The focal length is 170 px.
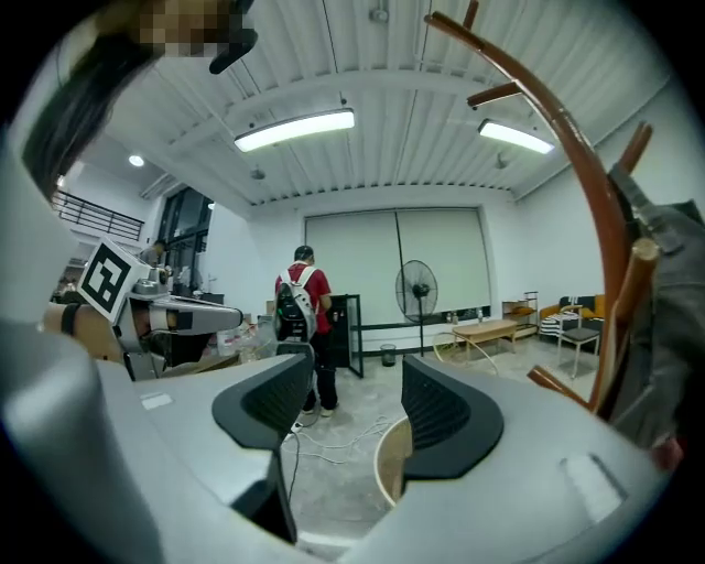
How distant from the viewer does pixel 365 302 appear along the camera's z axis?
2.777m

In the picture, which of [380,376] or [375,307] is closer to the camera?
[380,376]

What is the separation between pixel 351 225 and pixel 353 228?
6.8 cm

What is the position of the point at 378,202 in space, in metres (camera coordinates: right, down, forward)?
(0.438, -1.278, 2.738)

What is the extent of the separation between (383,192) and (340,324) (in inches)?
91.08

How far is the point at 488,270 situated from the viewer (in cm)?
261.3

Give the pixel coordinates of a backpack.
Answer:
(300, 308)

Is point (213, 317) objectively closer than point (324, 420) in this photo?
Yes

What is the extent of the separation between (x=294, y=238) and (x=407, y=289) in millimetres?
2063

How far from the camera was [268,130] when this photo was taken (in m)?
1.109

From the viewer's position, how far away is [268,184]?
238.2cm

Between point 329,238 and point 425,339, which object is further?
point 329,238

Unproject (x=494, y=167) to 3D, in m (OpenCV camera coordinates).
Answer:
(2.321, -1.775, 1.959)

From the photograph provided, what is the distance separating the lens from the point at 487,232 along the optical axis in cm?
255.2

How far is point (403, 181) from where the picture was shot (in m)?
2.574

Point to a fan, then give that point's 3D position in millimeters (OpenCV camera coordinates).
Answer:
[416,292], at (822, 218, 2060)

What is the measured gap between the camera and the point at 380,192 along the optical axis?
2747 mm

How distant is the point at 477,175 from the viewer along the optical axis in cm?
223.5

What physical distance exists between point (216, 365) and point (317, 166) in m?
3.023
